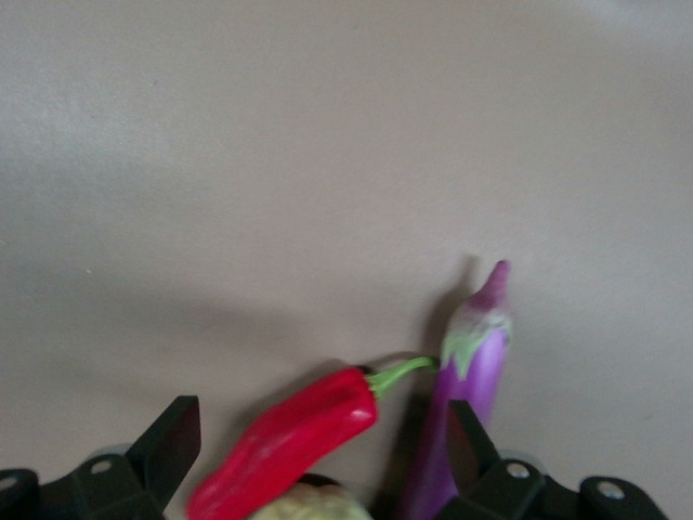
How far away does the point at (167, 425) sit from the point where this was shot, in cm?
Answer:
12.6 cm
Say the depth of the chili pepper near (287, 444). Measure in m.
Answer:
0.224 m
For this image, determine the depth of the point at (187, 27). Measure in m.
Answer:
0.231 m
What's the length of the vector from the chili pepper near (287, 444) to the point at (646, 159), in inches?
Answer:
11.4 in
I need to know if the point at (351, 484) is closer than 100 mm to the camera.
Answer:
no
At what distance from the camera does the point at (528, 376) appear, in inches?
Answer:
11.0 in
